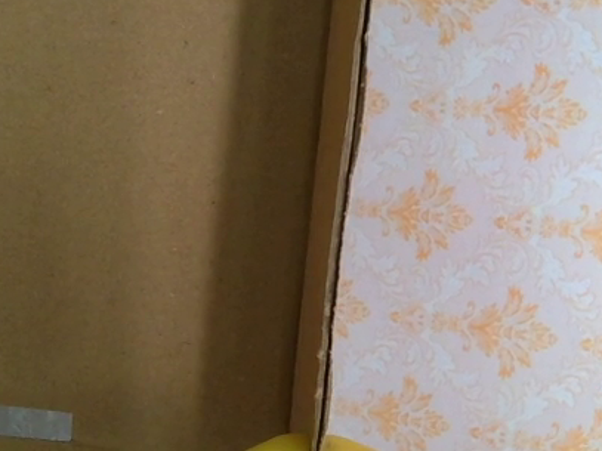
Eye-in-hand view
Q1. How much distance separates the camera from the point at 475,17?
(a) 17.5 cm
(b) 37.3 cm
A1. b

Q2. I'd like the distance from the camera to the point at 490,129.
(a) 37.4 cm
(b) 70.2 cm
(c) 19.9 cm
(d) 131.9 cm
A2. a

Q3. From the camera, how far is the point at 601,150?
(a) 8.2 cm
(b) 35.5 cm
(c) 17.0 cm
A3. b

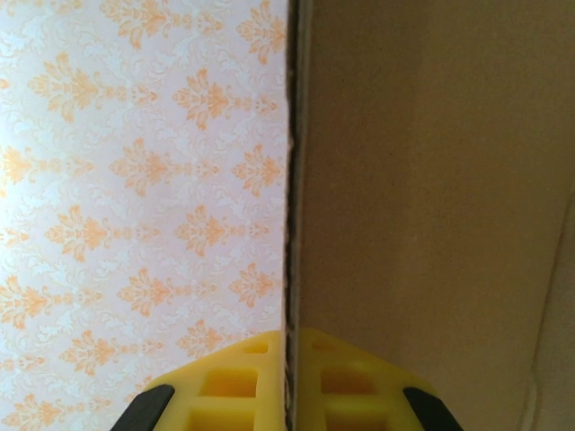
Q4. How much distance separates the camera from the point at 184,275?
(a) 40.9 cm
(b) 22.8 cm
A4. a

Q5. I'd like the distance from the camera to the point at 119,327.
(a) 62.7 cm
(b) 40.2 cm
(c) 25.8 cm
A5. b

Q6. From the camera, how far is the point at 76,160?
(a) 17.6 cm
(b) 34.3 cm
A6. b

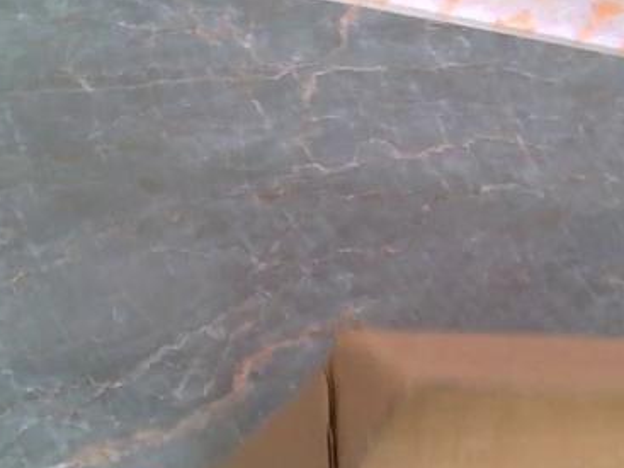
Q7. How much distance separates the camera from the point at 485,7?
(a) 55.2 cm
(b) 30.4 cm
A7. a

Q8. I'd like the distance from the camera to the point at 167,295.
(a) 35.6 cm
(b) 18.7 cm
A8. a

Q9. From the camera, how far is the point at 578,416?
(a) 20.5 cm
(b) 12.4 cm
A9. a

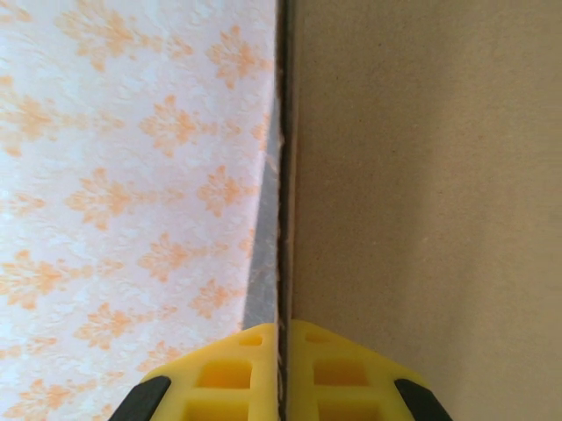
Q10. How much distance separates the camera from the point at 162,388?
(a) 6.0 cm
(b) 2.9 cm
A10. a

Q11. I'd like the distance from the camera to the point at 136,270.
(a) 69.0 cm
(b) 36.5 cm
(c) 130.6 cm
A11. b

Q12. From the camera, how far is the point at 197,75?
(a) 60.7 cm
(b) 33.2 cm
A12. b

